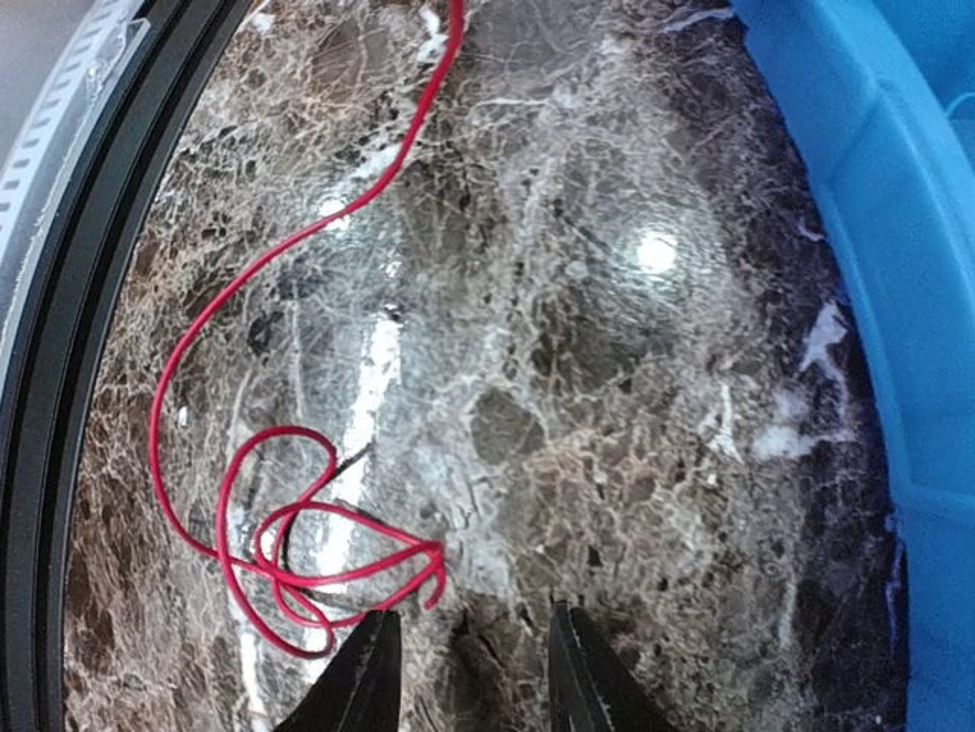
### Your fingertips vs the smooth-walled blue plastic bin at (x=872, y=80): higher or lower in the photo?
In the photo, the fingertips appear lower than the smooth-walled blue plastic bin at (x=872, y=80).

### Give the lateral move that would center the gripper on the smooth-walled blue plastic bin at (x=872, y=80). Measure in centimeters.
Around 6.9 cm right.

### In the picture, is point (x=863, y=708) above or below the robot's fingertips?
Point (x=863, y=708) appears below the robot's fingertips in the picture.

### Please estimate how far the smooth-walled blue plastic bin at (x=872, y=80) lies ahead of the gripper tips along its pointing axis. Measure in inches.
Around 0.6 in to go.

